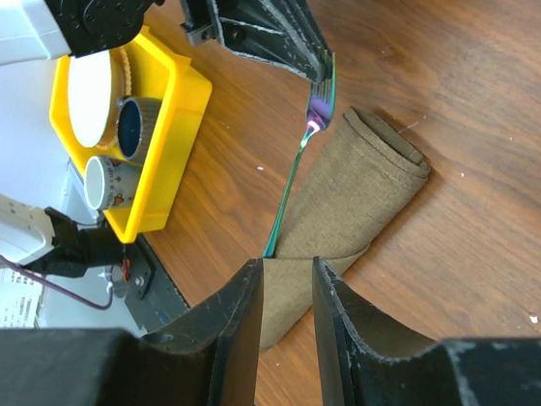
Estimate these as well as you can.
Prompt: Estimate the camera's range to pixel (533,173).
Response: 232 mm.

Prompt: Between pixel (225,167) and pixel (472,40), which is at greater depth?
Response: Pixel (225,167).

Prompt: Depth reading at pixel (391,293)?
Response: 302 mm.

